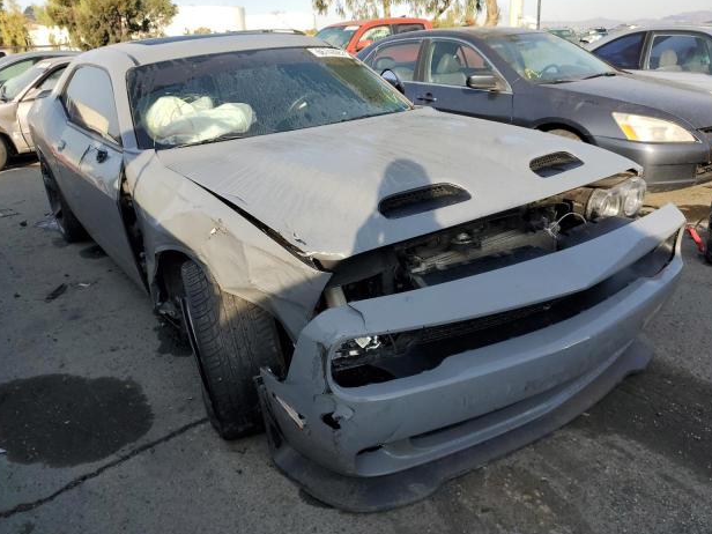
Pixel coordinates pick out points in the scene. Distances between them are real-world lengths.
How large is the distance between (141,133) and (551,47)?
4.45m

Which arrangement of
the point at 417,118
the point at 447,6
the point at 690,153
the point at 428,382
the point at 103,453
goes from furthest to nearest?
1. the point at 447,6
2. the point at 690,153
3. the point at 417,118
4. the point at 103,453
5. the point at 428,382

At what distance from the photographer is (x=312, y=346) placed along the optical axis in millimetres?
1701

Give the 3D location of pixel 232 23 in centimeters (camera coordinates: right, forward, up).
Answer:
(-1196, 5658, 2365)

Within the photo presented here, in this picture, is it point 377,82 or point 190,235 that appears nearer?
point 190,235

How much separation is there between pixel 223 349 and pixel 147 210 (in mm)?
807

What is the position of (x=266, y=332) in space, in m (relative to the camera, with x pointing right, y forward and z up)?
(-0.33, 2.14, -0.24)

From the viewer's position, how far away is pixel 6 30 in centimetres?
3640

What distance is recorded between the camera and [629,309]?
2.06 metres

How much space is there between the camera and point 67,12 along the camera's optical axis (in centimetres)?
3285

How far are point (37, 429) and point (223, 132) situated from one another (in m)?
1.63

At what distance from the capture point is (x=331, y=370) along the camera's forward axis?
1724mm

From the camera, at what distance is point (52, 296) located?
160 inches

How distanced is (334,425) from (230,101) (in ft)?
6.37

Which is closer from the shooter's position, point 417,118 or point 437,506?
point 437,506

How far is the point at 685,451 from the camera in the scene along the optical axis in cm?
224

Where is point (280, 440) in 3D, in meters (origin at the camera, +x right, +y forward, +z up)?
(-0.28, 2.19, -0.65)

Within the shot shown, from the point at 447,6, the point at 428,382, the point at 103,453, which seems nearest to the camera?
the point at 428,382

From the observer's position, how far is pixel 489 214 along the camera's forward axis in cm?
204

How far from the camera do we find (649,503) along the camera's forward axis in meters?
2.01

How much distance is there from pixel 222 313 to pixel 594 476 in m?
1.50

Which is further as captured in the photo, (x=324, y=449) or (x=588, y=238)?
(x=588, y=238)

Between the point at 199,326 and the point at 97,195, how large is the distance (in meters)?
1.43
